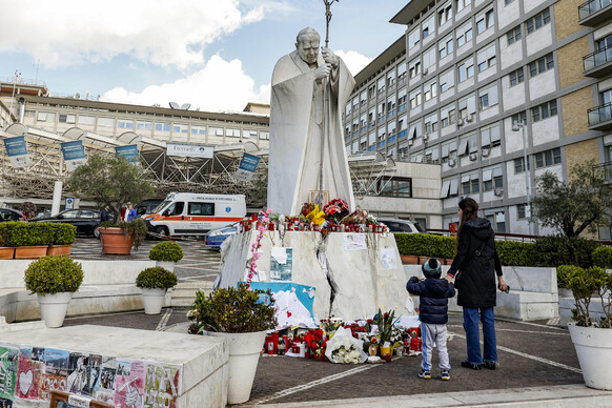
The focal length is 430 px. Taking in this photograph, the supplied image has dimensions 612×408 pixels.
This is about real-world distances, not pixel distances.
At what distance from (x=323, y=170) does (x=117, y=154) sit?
2261 cm

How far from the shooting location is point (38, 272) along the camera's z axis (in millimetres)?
6562

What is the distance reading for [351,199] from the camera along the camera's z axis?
7.54 m

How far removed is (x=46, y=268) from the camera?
6648 mm

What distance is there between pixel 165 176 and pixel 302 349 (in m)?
38.3

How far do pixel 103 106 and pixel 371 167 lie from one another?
42350mm

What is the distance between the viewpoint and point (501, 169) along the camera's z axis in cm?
3146

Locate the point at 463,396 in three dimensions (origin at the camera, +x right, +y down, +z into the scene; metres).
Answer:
(1.40, 1.71, 3.83)

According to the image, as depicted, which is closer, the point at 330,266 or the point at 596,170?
the point at 330,266

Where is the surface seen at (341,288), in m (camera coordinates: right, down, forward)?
(0.53, 1.26, 6.45)

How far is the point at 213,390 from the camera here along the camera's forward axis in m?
3.06

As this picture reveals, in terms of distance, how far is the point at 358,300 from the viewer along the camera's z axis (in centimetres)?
645

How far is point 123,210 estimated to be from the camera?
2495cm

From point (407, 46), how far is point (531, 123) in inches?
769

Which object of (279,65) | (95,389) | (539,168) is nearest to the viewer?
(95,389)

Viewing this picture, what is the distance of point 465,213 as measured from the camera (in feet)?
18.1

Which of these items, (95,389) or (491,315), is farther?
(491,315)

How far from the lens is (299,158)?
7.53 m

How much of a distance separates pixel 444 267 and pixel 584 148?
17.7 meters

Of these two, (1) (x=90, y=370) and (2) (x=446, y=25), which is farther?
(2) (x=446, y=25)

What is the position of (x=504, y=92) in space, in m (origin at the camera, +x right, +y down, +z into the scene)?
(14.51, -8.20, 31.07)

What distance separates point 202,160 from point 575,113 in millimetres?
27727

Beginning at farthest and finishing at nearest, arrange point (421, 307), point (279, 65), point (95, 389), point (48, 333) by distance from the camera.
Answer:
point (279, 65) > point (421, 307) > point (48, 333) > point (95, 389)
